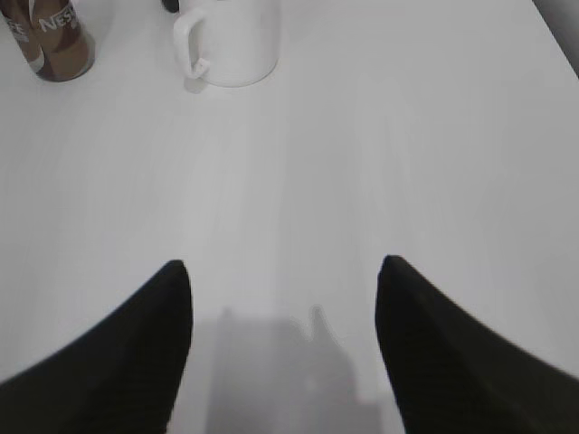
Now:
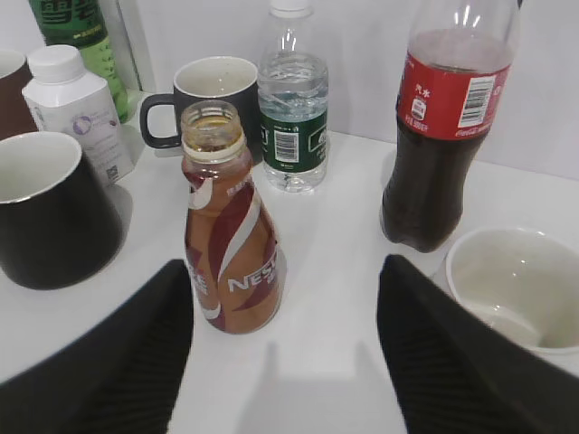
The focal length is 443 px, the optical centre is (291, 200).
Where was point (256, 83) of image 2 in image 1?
out of view
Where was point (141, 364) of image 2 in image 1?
on the gripper
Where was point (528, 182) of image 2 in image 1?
out of view
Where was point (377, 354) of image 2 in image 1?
[166, 69]
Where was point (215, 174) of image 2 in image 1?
out of view
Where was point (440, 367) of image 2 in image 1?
on the gripper
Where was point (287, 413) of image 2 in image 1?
[111, 106]
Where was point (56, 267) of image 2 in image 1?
out of view
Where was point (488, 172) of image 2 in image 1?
out of view
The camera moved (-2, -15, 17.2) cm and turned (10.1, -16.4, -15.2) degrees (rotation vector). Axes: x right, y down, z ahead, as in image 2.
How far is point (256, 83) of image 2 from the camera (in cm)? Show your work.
In image 1: out of view, so can't triangulate
Estimated depth: about 37.0 cm
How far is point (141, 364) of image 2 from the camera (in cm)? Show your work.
In image 1: it moves with the camera, so can't triangulate
Estimated depth: about 8.3 cm
